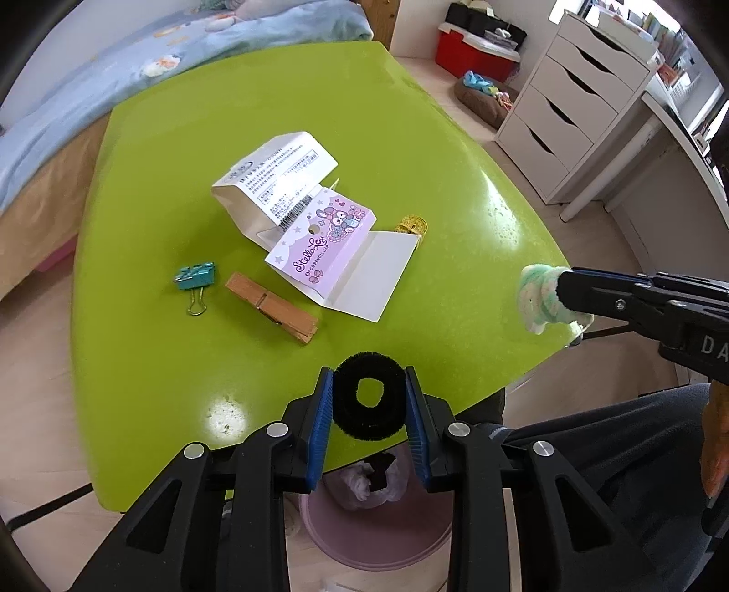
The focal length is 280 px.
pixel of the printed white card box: (274,178)
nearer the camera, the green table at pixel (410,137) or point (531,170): the green table at pixel (410,137)
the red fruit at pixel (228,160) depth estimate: red fruit not found
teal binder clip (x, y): (196,278)
